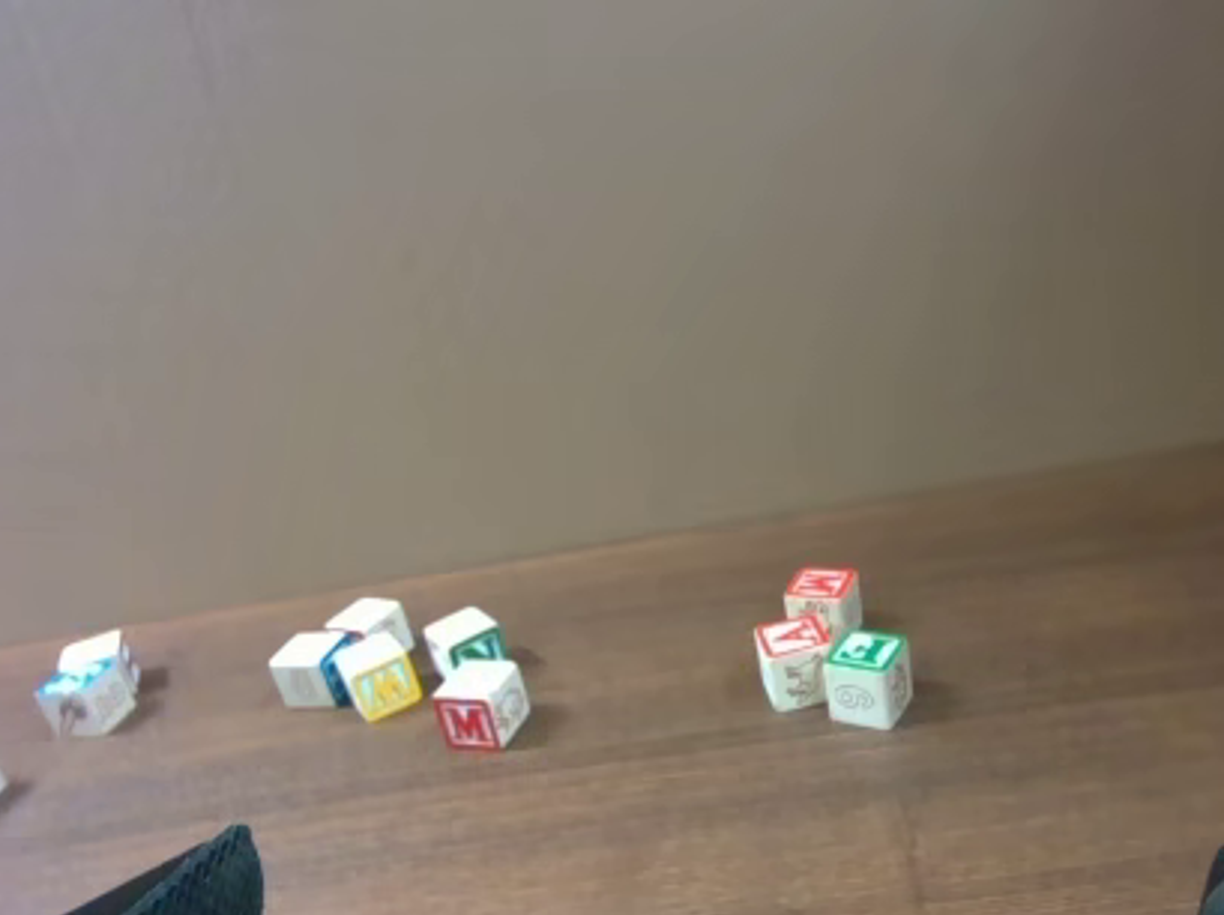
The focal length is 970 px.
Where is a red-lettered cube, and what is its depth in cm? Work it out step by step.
Location: (821, 593)
Edges: (785, 602), (860, 602)
Apparent size = 860 - 785 = 75 px
Physical size ≈ 3.7 cm
Distance = focal length · physical size / apparent size = 970 · 3.7 / 75 = 47.9 cm
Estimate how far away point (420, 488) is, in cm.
62.8
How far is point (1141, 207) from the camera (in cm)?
58.0
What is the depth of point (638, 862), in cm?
37.0
